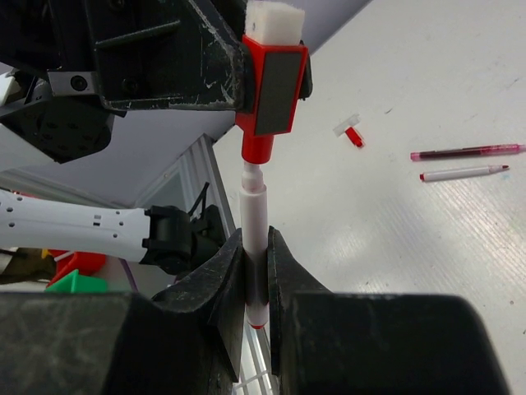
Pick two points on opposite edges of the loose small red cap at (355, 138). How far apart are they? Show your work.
Real size ≈ 3.6 cm
Endpoints: (348, 127), (361, 147)
Size in pixels = sqrt((361 - 348)^2 + (147 - 127)^2) = 24 px
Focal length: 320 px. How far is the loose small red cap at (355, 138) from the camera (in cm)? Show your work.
Distance = focal length * real size / size in pixels = 320 * 3.6 / 24 = 48.0 cm
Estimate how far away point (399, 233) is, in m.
0.391
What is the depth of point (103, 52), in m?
0.120
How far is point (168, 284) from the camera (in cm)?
62.3
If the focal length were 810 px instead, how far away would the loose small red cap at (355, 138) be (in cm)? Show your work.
Distance = focal length * real size / size in pixels = 810 * 3.6 / 24 = 121.5 cm
